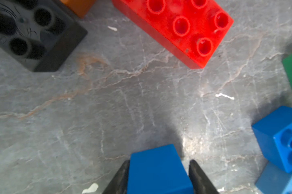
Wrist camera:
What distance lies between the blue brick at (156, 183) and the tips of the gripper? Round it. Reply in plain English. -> From the fingertips, the distance to the blue brick at (156, 183) comes to 3 cm.
